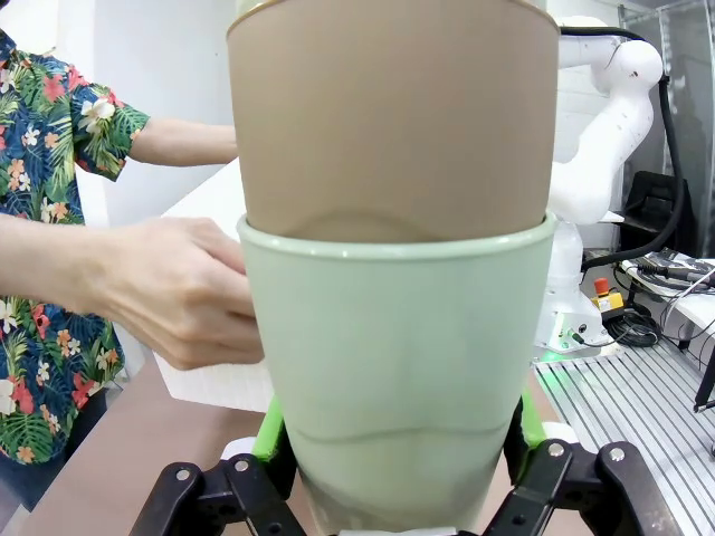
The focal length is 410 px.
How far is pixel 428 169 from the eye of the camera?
6.5 cm

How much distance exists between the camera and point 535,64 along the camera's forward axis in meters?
0.06

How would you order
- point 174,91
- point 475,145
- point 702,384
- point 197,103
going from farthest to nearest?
point 197,103 > point 174,91 > point 702,384 > point 475,145

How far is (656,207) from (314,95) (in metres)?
3.12

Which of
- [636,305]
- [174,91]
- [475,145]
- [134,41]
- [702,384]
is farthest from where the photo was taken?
[174,91]

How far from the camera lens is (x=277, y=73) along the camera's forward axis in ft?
0.20

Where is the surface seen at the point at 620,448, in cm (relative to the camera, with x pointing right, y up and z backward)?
(6.8, -4.5, -8.4)

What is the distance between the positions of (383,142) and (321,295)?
30 millimetres

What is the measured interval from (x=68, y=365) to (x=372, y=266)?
0.67 meters

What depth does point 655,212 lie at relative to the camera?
7.570ft

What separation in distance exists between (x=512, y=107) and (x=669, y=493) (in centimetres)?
66.4

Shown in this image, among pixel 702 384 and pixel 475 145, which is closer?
pixel 475 145

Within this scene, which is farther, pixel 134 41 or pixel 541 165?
pixel 134 41

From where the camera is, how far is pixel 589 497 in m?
0.08

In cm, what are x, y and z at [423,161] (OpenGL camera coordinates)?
(1.1, 1.9, -6.4)

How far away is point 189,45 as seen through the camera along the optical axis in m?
2.39

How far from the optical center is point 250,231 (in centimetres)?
8.2

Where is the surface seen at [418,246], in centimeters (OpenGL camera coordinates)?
(1.0, 0.5, -6.7)

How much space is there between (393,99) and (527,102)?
26 millimetres

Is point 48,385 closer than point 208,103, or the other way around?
point 48,385

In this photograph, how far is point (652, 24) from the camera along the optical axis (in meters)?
2.45

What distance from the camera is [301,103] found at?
0.06m

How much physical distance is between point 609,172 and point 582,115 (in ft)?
9.63
